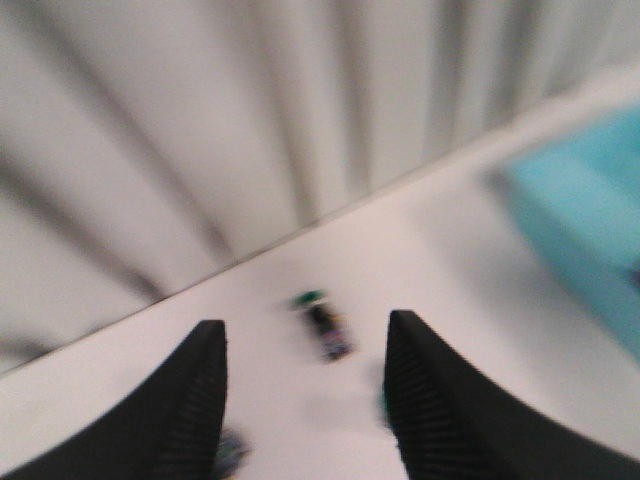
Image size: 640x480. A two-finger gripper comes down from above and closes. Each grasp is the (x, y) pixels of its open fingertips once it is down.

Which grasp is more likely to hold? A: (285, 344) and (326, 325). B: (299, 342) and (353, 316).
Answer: B

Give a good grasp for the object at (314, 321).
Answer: [[306, 339], [346, 317]]

